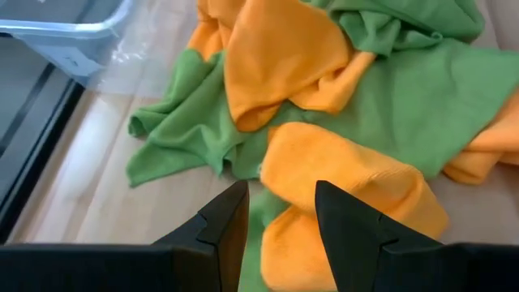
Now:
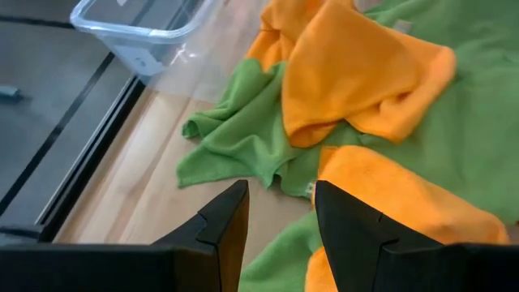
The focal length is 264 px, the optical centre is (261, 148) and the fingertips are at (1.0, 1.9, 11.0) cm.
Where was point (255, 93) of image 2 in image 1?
[198, 83]
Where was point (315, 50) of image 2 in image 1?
[252, 35]
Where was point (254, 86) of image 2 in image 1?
[195, 76]
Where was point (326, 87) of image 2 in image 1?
[266, 70]
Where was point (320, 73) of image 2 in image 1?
[259, 57]
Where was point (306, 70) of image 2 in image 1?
[245, 55]
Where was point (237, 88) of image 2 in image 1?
[178, 80]
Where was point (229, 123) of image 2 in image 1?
[174, 115]
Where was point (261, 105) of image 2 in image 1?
[205, 94]
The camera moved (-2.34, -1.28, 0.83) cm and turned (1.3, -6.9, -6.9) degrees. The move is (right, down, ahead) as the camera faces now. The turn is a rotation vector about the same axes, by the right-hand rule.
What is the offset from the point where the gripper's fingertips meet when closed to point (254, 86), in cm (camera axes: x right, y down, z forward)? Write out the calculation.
In image 1: (195, 76)
Lens distortion: small
Corrected for the turn = (195, 76) rotated by (-1.3, 6.9, 6.9) degrees = (237, 78)
Parallax in x = 237 - 254 = -17 px
Pixels from centre = 237 - 261 = -24 px
Depth = (focal length * move right - pixels from centre * move ahead) / parallax = (264 * (-2.34) - (-24) * 0.83) / (-17) = (-617.76 - (-19.92)) / (-17) = -597.84 / (-17) = 35.2 cm
Right of the camera = (x - centre x) * depth / focal length = (254 - 261) * 35.2 / 264 = -0.9 cm
Down from the camera = (y - centre y) * depth / focal length = (86 - 148) * 35.2 / 264 = -8.3 cm
Offset = (right, down, depth) - fingertips = (-0.9, -8.3, 35.2) - (1.0, 1.9, 11.0) = (-1.9, -10.2, 24.2) cm
Between the fingers? no
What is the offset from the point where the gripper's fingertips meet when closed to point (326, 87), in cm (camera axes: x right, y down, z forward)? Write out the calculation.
In image 1: (266, 70)
Lens distortion: small
Corrected for the turn = (266, 70) rotated by (-1.3, 6.9, 6.9) degrees = (307, 79)
Parallax in x = 307 - 326 = -19 px
Pixels from centre = 307 - 261 = 46 px
Depth = (focal length * move right - pixels from centre * move ahead) / parallax = (264 * (-2.34) - 46 * 0.83) / (-19) = (-617.76 - 38.18) / (-19) = -655.94 / (-19) = 34.5 cm
Right of the camera = (x - centre x) * depth / focal length = (326 - 261) * 34.5 / 264 = 8.5 cm
Down from the camera = (y - centre y) * depth / focal length = (87 - 148) * 34.5 / 264 = -8.0 cm
Offset = (right, down, depth) - fingertips = (8.5, -8.0, 34.5) - (1.0, 1.9, 11.0) = (7.5, -9.9, 23.5) cm
Between the fingers? no
